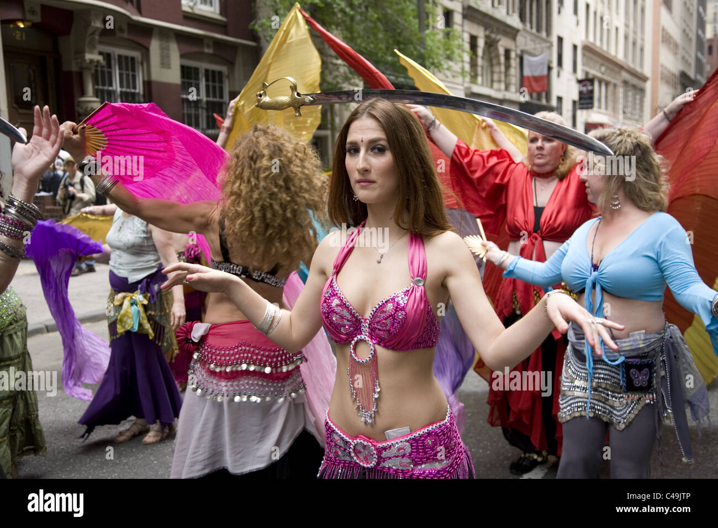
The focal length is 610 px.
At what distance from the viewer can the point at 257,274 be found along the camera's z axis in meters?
2.72

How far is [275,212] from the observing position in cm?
266

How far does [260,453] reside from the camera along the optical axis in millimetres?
2654

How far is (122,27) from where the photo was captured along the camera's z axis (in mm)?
12828

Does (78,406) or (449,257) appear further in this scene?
(78,406)

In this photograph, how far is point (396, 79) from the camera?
1539cm

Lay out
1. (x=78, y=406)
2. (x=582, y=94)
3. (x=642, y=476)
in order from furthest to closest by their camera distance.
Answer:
(x=582, y=94), (x=78, y=406), (x=642, y=476)

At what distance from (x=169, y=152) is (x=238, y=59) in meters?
14.0

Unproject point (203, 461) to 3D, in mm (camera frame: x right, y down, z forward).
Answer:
(-672, 853, 2645)

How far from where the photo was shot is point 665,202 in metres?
2.72

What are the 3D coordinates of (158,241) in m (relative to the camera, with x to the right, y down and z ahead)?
(-1.34, -0.15, 4.10)

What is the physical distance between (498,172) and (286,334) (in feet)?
7.40

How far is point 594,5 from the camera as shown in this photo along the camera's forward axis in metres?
41.8

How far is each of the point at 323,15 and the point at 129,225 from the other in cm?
1116

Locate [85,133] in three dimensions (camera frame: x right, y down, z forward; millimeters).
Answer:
(-1191, -567, 2668)

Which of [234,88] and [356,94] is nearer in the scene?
[356,94]

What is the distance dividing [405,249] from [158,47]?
13537mm

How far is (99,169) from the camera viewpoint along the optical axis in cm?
272

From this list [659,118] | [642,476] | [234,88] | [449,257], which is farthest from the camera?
[234,88]

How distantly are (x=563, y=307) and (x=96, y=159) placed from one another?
2.12 metres

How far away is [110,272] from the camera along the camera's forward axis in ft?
15.1
